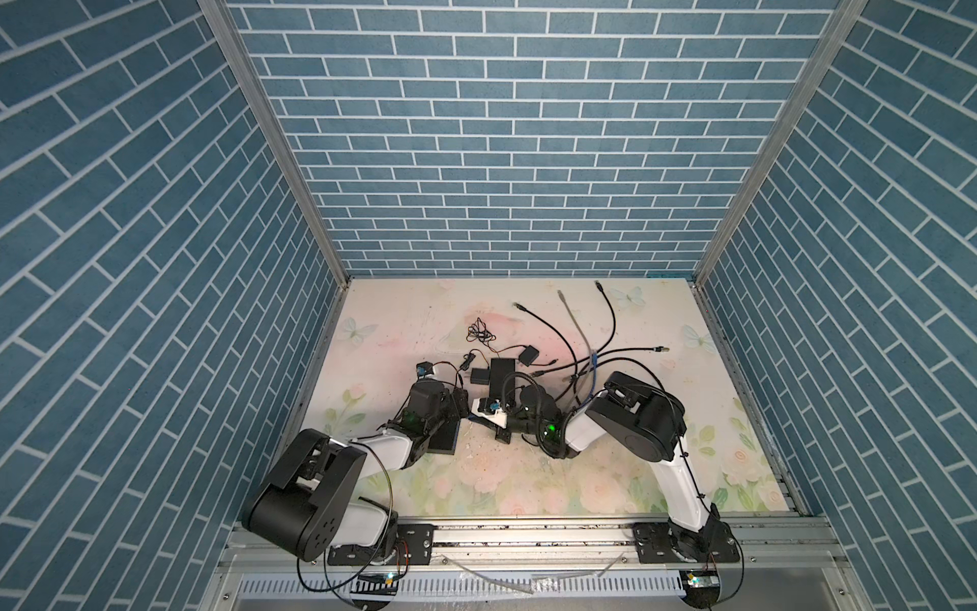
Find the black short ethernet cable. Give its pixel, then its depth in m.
(518, 306), 1.159 m
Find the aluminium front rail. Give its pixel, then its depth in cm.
(429, 546), 74.6 cm
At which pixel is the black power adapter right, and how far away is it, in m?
(530, 353), 1.036 m
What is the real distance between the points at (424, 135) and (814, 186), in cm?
89.1
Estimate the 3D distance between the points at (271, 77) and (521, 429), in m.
0.949
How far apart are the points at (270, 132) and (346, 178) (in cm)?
18.6
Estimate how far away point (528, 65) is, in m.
0.795
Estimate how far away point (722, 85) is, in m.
0.836
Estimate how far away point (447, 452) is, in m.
0.862
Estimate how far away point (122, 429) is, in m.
0.551
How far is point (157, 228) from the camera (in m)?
0.604
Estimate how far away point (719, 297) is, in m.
1.185
